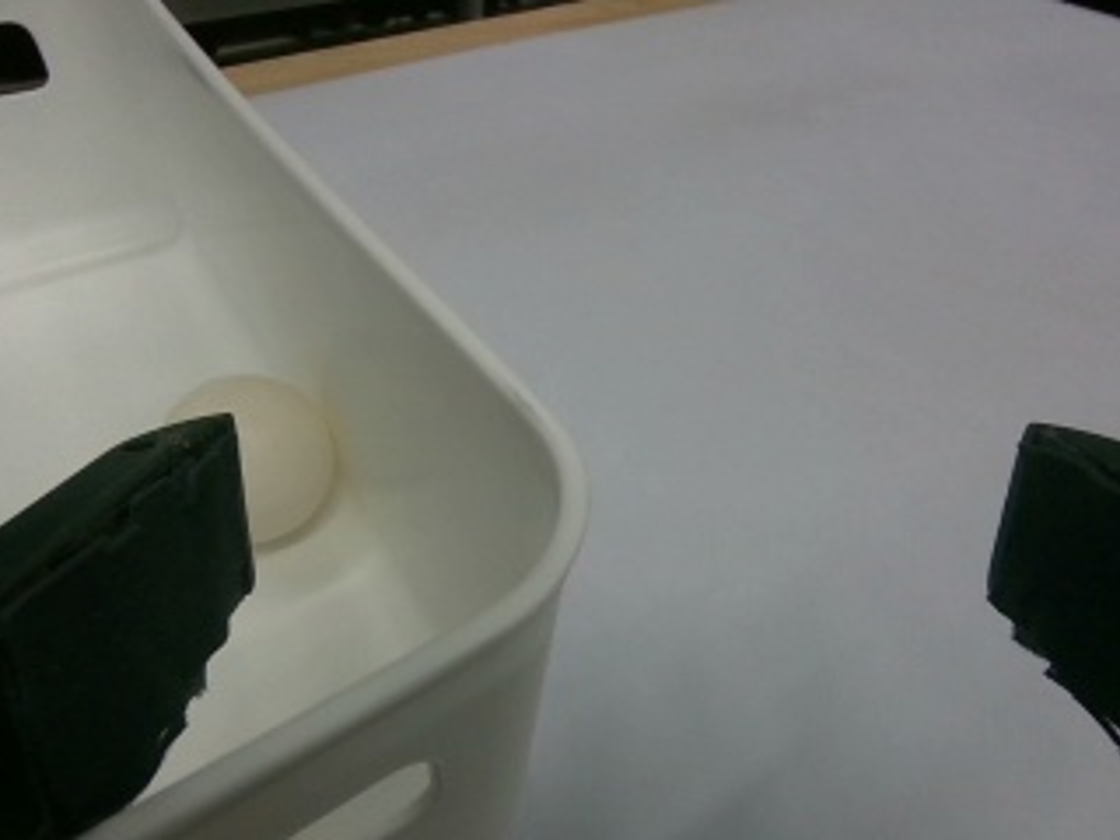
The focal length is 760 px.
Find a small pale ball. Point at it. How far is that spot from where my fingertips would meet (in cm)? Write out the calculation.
Where the fingertips would meet: pixel (614, 470), depth ~ 11.4 cm
Small pale ball: pixel (267, 453), depth ~ 18.0 cm
Ahead = object depth - fingertip depth = 18.0 - 11.4 = 6.6 cm
Right of the fingertips ~ -7.6 cm
Down from the fingertips ~ 0.0 cm
Straight-line distance = sqrt(ahead**2 + right**2 + down**2) = sqrt(6.6**2 + (-7.6)**2 + 0.0**2) = 10.1 cm
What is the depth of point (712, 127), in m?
0.378
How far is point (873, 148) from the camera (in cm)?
36.9
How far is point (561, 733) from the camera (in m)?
0.161
